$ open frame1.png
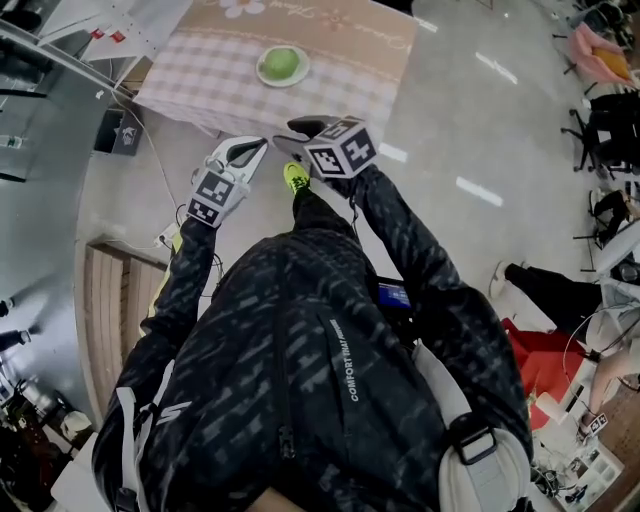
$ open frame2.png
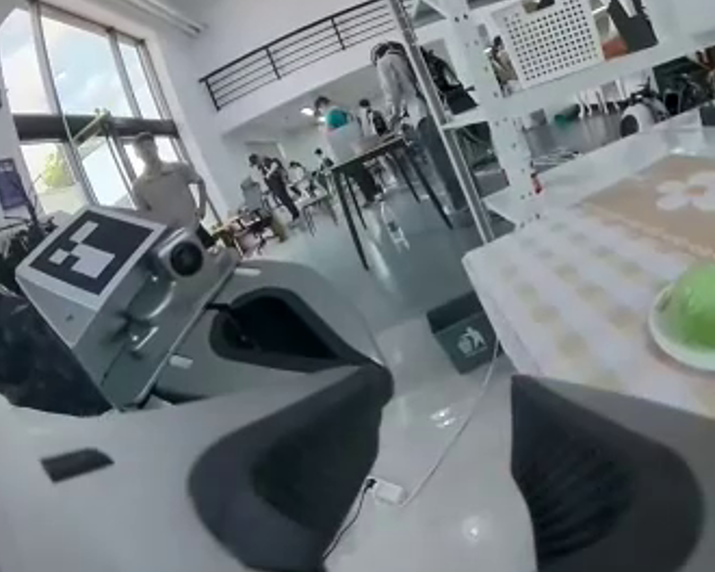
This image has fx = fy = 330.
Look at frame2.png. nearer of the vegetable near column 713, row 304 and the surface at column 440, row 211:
the vegetable near column 713, row 304
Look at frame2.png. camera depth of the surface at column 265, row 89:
5.7 m
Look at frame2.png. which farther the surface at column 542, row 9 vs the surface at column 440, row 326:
the surface at column 440, row 326
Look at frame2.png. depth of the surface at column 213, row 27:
5.1 m
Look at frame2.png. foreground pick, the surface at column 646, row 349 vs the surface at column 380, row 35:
the surface at column 646, row 349
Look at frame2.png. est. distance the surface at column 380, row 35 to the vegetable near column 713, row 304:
6.5 m
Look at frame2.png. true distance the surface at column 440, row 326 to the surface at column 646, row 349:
1.2 m
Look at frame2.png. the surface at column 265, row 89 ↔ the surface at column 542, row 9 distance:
6.4 m
